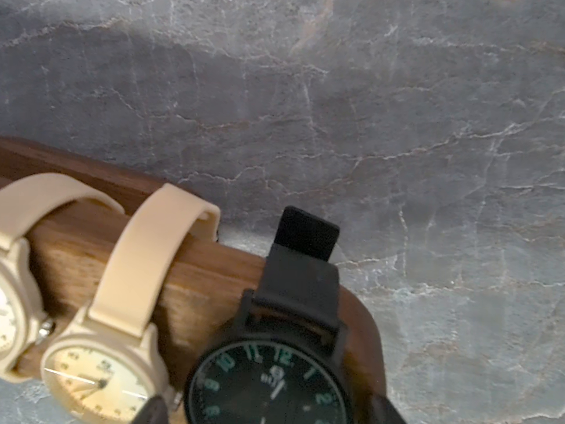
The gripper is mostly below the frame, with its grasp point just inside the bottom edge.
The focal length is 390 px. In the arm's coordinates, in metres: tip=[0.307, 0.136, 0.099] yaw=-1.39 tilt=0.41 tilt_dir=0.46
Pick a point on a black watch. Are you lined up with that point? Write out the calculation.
Black watch: pixel (271, 404)
Going straight down, the gripper lands at: (265, 422)
Gap right in the image ≈ 0.002 m
Gap up in the image ≈ 0.007 m
Image right, in the arm's axes = (cos(yaw), sin(yaw)) = (cos(-1.39), sin(-1.39)) = (0.180, -0.984)
Image up, in the arm's axes = (-sin(yaw), cos(yaw)) = (0.984, 0.180)
Move = gap right * image right + gap up * image up = 0.002 * (0.180, -0.984) + 0.007 * (0.984, 0.180) = (0.007, -0.001) m
New position = tip + move = (0.307, 0.136) + (0.007, -0.001) = (0.314, 0.135) m
Distance to move = sqrt(0.007^2 + (-0.001)^2) = 0.007 m
Lined up (within 0.02 m)? 0.007 < 0.02, so yes
